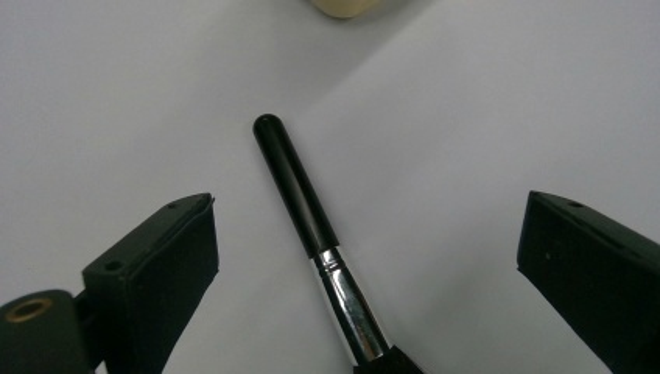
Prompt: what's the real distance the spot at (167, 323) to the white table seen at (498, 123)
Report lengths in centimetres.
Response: 17.7 centimetres

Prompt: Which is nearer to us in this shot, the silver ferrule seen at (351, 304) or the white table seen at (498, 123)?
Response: The silver ferrule

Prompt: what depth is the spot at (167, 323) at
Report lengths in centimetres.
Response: 7.1 centimetres

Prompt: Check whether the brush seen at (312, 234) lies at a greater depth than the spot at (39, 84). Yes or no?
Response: No

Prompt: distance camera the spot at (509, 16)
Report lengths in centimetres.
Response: 19.2 centimetres

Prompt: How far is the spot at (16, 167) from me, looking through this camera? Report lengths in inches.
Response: 7.9 inches

